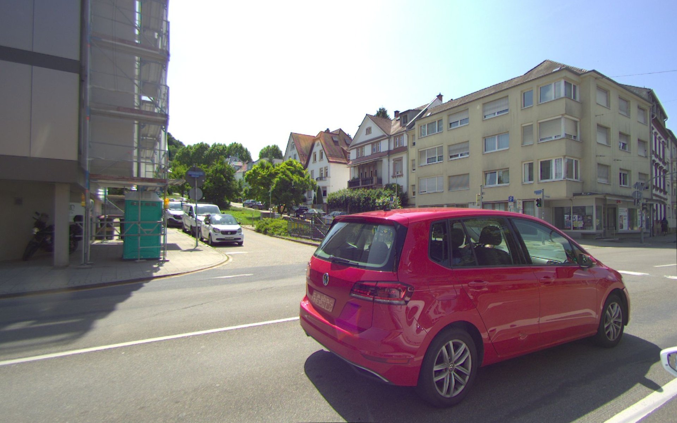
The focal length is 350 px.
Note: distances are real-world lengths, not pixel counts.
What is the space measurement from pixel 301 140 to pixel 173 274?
211 ft

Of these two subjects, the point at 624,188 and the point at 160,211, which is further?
the point at 624,188

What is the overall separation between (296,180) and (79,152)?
23.8 metres

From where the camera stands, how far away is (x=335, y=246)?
3.80 m

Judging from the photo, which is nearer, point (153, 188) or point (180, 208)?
point (153, 188)

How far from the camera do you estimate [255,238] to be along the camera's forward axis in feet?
66.9

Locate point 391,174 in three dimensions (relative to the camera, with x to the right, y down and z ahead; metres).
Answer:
(6.58, -4.95, 45.32)

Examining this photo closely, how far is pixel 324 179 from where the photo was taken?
58716 mm

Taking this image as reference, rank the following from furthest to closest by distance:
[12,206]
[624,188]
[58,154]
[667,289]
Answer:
[624,188] → [12,206] → [58,154] → [667,289]

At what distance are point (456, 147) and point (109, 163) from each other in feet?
98.0

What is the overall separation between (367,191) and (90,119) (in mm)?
32807

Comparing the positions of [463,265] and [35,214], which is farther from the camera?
[35,214]

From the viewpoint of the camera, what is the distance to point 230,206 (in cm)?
4642

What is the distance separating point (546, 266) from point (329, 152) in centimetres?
5737

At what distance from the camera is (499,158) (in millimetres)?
29813

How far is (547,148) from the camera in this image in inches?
1046

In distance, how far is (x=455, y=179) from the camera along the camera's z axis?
112ft

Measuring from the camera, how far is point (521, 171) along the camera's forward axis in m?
28.5

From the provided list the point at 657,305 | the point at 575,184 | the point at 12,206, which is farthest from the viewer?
the point at 575,184

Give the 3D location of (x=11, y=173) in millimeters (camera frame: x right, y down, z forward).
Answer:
(-8850, -1034, 9325)

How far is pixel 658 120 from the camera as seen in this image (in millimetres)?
41477

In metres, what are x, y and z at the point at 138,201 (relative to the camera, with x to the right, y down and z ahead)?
(-6.86, -0.42, 11.74)

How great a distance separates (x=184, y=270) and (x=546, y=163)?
29.6 meters
